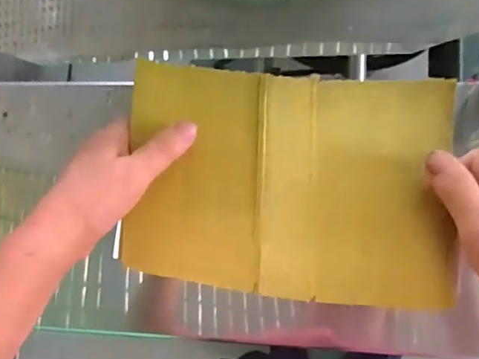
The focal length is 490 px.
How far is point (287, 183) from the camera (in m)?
0.349
